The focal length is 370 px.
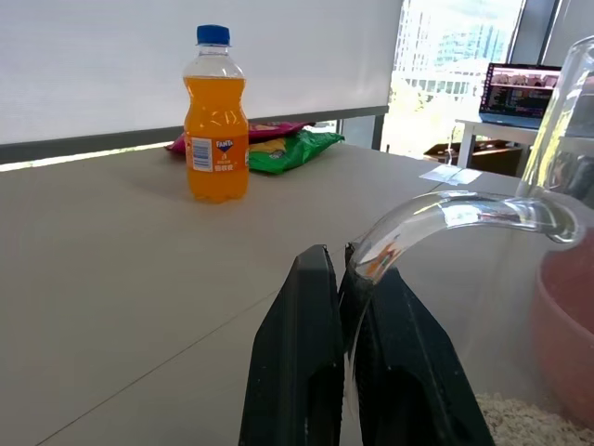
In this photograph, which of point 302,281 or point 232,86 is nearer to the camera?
point 302,281

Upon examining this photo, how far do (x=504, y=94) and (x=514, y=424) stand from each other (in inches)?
55.89

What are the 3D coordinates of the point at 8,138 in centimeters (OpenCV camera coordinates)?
(-42.3, -12.8, 52.5)

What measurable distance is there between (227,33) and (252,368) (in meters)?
0.348

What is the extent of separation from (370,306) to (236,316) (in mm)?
156

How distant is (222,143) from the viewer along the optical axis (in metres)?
0.354

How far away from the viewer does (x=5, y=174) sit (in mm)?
422

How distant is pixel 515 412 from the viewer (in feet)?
0.498

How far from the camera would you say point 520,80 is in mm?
1252

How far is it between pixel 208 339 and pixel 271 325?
141 mm

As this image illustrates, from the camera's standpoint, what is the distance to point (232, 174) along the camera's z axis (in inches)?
14.65

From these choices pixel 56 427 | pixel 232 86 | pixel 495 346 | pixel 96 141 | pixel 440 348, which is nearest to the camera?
pixel 440 348

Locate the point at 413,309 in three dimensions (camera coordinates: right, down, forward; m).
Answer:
(0.022, 0.016, 0.070)

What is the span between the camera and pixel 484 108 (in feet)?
4.349

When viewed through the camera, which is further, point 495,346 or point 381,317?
point 495,346

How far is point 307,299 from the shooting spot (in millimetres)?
69

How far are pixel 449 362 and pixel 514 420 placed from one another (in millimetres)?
121

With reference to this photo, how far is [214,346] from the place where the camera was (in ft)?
0.628

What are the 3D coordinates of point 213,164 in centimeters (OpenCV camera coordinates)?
(-8.3, -6.1, 36.1)

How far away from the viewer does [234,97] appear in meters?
0.354

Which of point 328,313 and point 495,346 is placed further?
point 495,346

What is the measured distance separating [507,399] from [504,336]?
34 millimetres

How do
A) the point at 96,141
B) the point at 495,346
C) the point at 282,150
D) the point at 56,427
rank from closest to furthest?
the point at 56,427
the point at 495,346
the point at 282,150
the point at 96,141
